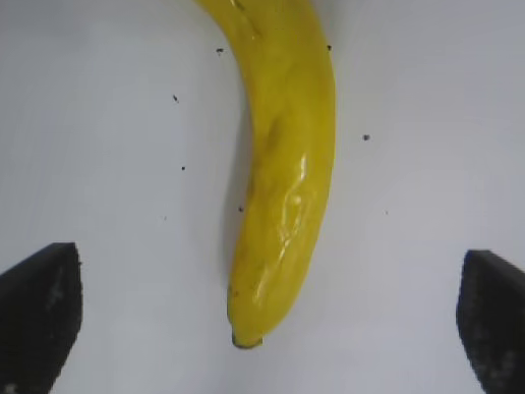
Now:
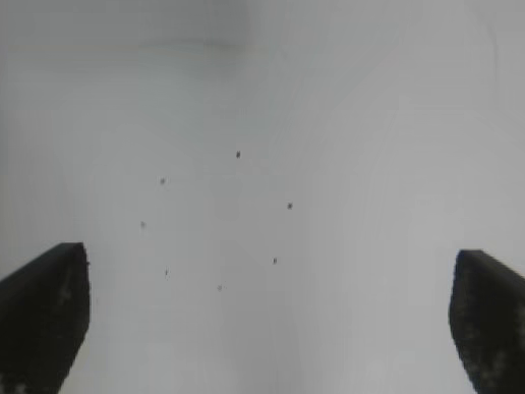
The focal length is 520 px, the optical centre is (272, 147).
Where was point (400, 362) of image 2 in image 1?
[398, 385]
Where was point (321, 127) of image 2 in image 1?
[417, 86]
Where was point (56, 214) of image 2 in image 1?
[43, 80]
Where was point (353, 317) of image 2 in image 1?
[365, 320]
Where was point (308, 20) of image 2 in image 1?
out of view
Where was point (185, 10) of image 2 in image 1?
out of view
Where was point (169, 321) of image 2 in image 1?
[145, 256]
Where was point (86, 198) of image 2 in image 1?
[89, 73]
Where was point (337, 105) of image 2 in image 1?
[449, 64]
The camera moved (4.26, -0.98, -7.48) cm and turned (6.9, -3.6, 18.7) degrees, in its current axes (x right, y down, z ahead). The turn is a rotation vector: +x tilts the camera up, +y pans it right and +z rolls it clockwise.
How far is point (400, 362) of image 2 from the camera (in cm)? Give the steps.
Match in image 1: (398, 385)
Lens distortion: small
Without the rotation = (398, 385) rotated by (-6.9, 3.6, -18.7) degrees = (528, 406)
Shift in x = 528 − 400 = 128 px
Pixels from centre = 528 − 272 = 256 px
Depth = (focal length × move right − pixels from centre × move ahead) / shift = (520 × 4.26 − 256 × (-7.48)) / 128 = (2215.2 − (-1914.88)) / 128 = 4130.08 / 128 = 32.3 cm
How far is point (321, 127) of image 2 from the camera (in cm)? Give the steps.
Match in image 1: (417, 86)
Lens distortion: small
Without the rotation = (417, 86) rotated by (-6.9, 3.6, -18.7) degrees = (433, 99)
Shift in x = 433 − 321 = 112 px
Pixels from centre = 433 − 272 = 161 px
Depth = (focal length × move right − pixels from centre × move ahead) / shift = (520 × 4.26 − 161 × (-7.48)) / 112 = (2215.2 − (-1204.28)) / 112 = 3419.48 / 112 = 30.5 cm
